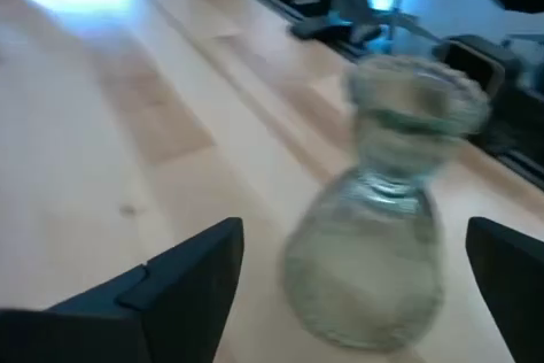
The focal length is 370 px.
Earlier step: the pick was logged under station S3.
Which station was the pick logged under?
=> The pick was logged under station S3.
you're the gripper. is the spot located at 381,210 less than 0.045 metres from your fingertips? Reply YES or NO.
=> YES.
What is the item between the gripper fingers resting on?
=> a light wooden surface
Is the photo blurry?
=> Yes, the photo is blurry.
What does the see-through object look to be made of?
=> clear glass or plastic
